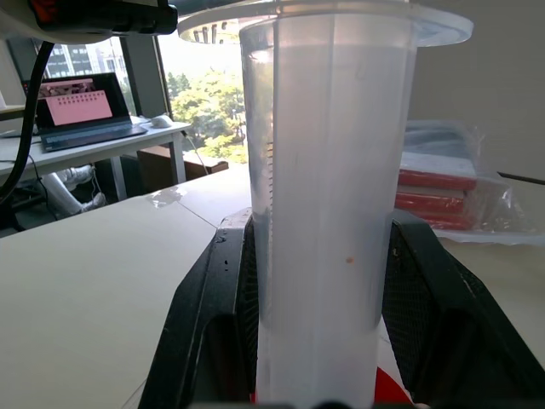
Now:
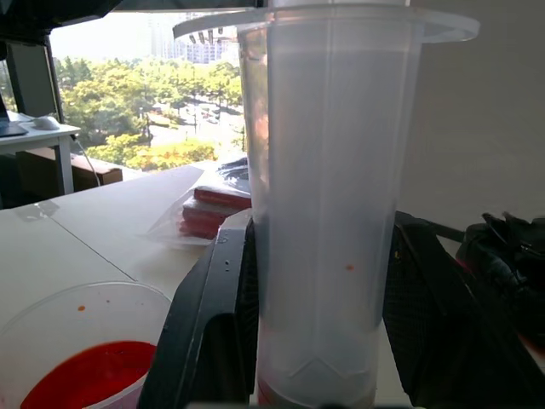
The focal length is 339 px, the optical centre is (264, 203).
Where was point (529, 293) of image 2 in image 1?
out of view
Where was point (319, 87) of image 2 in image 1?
moved
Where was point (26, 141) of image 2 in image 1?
[147, 139]
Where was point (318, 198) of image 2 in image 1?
moved
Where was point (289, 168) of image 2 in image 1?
moved
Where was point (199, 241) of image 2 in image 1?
hidden
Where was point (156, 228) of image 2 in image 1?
hidden
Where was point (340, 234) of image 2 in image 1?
moved
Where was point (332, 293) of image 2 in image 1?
moved
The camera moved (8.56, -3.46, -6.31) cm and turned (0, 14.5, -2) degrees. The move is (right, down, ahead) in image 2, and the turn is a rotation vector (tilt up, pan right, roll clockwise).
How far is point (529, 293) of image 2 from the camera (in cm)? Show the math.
In image 1: out of view, so can't triangulate
Estimated depth ≈ 33.7 cm
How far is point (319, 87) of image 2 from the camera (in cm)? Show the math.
In image 1: it moved, so can't triangulate
Estimated depth ≈ 6.2 cm
